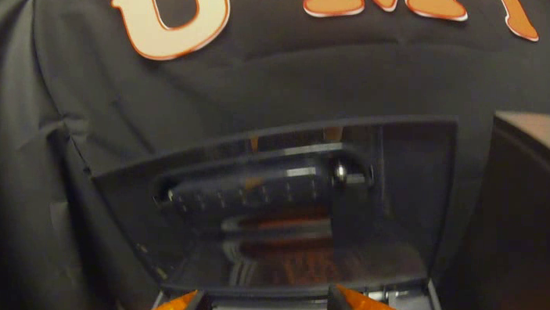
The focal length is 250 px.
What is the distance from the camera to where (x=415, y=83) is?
473 millimetres

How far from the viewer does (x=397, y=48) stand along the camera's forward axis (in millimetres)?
444

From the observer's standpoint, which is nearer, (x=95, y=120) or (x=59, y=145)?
(x=59, y=145)

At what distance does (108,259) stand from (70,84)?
644 millimetres

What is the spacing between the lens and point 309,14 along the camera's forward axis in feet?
1.44

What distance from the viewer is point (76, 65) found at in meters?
0.51

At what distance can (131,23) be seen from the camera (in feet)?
1.57

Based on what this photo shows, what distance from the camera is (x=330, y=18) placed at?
43.6 cm

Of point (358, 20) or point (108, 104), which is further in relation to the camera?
point (108, 104)

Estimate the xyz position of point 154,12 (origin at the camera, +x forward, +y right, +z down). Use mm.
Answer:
(462, -281, -415)

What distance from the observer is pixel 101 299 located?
20.67 inches

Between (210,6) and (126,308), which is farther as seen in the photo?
(126,308)

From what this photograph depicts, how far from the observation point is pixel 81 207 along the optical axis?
1.836 ft

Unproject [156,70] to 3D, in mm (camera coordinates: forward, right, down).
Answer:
(549, -291, -255)

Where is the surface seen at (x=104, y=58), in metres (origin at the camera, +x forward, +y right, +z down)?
(0.534, -0.466, -0.334)

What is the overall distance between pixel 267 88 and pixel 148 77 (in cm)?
31.3

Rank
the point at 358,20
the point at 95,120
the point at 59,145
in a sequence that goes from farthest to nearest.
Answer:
the point at 95,120
the point at 59,145
the point at 358,20

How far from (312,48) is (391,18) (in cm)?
19.9

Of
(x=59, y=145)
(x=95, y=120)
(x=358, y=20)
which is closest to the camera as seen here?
(x=358, y=20)

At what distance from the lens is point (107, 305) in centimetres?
53.7

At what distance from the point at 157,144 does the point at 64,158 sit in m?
0.29

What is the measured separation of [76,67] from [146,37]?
0.26 metres

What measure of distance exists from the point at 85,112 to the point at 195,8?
44.4 cm
